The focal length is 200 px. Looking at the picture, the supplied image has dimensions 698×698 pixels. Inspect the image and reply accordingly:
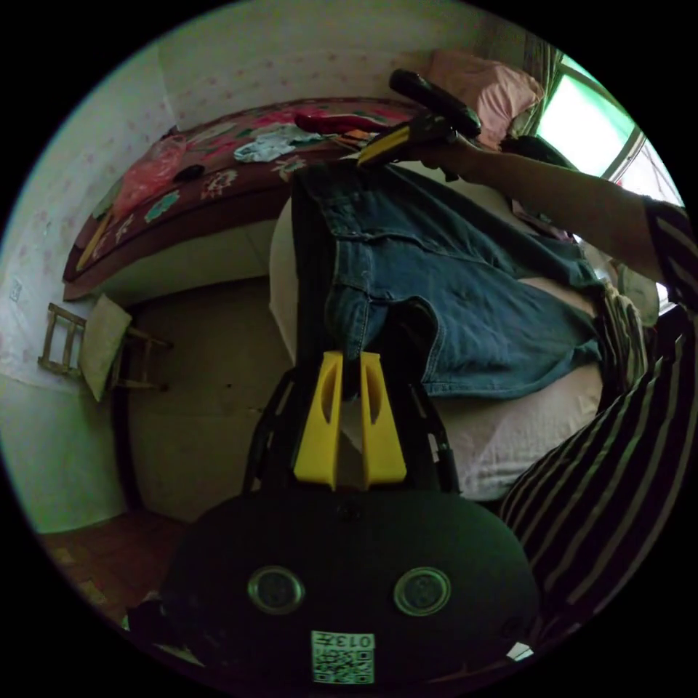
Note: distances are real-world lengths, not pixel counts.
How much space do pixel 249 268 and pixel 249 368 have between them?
70.9 centimetres

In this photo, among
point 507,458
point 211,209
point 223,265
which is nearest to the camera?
point 507,458

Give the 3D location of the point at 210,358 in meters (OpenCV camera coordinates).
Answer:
(-1.107, 0.028, 1.389)

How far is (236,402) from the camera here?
132.3 cm

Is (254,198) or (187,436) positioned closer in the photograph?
(254,198)

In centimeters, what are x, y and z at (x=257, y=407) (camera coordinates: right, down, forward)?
(-66.3, 37.1, 132.5)

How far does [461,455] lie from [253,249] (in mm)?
1331

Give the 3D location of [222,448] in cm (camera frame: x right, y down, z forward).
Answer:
(-93.6, 67.7, 121.9)

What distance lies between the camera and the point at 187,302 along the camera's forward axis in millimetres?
1471

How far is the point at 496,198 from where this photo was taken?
610 millimetres

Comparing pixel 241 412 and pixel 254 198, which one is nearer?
pixel 254 198

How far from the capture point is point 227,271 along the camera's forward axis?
1.187m

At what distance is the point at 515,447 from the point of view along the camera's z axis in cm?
37.8

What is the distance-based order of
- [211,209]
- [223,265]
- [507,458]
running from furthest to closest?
[223,265]
[211,209]
[507,458]

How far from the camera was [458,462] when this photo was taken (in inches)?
14.37

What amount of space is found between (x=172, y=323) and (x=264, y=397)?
1165 millimetres

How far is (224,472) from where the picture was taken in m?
1.171

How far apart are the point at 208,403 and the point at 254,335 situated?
64.1 centimetres

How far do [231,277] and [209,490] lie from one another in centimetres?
159.1

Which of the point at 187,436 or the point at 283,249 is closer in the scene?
the point at 283,249

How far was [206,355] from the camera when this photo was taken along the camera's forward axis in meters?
1.391

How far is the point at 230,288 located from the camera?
4.968 feet

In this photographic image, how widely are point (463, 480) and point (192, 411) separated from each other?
5.746 ft
